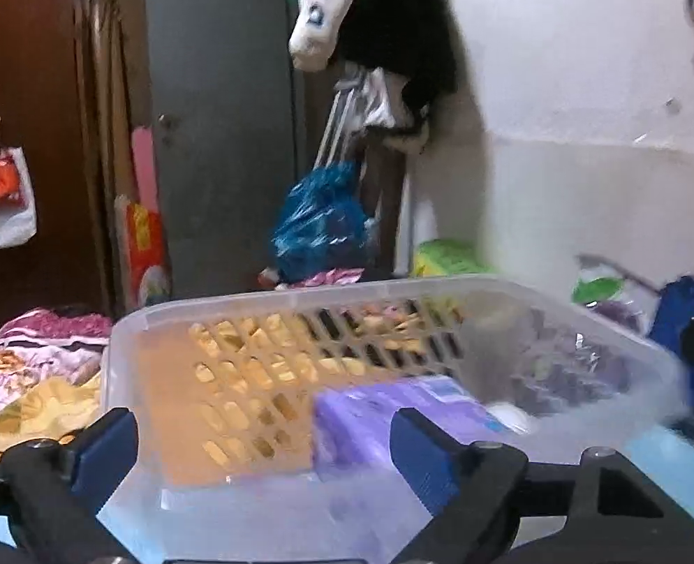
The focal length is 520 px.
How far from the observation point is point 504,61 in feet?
3.763

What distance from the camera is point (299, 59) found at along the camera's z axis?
1170 millimetres

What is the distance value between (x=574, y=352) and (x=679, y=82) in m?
0.733

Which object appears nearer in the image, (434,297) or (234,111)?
(434,297)

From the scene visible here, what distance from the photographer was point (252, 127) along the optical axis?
100.79 inches

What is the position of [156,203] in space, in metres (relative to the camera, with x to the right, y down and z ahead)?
(-0.930, -0.394, 2.432)

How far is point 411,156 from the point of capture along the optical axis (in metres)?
1.611

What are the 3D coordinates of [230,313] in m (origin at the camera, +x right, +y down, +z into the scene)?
(-0.067, 0.018, 0.297)

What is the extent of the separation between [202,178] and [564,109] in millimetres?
1923

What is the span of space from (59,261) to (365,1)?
172.1cm

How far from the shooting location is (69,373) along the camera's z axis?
95.0 cm

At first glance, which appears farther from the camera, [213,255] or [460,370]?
[213,255]

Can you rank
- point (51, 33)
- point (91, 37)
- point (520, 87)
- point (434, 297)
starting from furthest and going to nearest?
1. point (91, 37)
2. point (51, 33)
3. point (520, 87)
4. point (434, 297)

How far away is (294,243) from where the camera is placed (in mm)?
1552

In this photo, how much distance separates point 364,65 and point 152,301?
1.659 meters

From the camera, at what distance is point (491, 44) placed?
1.173 metres

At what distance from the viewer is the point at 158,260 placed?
2.419m

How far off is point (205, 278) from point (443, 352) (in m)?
2.413

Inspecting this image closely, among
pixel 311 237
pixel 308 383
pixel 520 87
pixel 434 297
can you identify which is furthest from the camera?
pixel 311 237

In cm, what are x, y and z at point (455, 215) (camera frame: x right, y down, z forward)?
(30.8, -18.6, 144.3)

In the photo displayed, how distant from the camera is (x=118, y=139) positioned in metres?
2.305

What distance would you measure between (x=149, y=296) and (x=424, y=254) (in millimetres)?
1563

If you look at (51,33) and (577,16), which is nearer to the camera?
(577,16)
